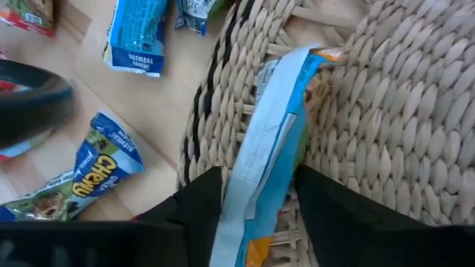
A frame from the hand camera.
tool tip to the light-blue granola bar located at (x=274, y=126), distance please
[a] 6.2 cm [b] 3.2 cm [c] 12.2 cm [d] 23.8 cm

b

